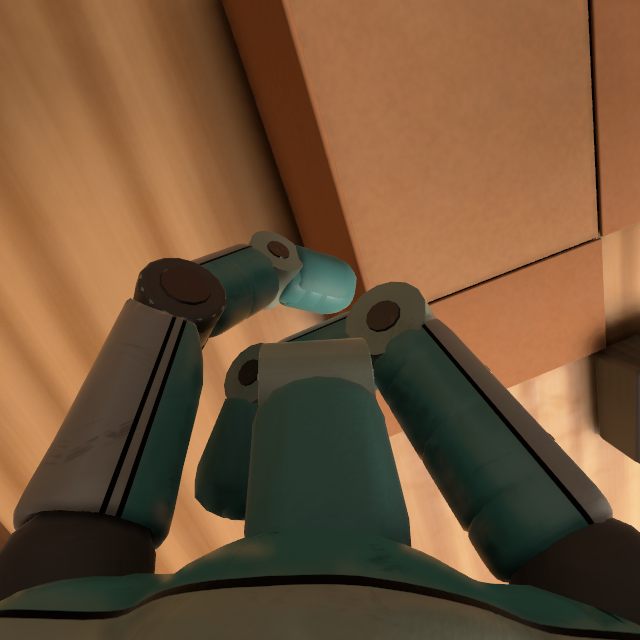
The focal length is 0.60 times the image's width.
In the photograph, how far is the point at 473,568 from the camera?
0.41 meters

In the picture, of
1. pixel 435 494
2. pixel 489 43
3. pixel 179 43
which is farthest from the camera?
pixel 435 494

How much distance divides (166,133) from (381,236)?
0.482 ft

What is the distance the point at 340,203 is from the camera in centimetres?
16.1

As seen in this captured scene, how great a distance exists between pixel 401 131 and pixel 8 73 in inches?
8.63

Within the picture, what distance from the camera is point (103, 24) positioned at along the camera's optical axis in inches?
8.17

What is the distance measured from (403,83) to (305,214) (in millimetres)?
106

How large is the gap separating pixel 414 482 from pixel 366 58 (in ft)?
1.08

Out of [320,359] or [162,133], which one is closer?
[320,359]

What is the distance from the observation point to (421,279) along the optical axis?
0.945 ft

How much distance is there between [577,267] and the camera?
308 millimetres

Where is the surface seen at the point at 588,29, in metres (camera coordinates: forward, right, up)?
(0.255, 0.173, 0.187)

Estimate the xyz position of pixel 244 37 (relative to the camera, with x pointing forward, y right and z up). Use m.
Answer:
(0.198, -0.038, 0.141)

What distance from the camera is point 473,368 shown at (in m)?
0.07

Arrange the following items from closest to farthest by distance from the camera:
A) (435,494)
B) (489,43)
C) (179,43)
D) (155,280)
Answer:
(155,280) → (179,43) → (489,43) → (435,494)

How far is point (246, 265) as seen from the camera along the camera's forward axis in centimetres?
9.6

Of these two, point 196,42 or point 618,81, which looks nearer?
point 196,42

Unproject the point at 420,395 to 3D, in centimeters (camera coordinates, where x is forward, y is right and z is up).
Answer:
(6.5, 1.7, -1.2)

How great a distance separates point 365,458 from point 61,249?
10.21 inches

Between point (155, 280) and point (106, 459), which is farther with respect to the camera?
point (155, 280)

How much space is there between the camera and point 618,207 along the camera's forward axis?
0.30 metres

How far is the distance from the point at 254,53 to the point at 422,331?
185 mm

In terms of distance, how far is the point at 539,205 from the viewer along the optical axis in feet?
0.94
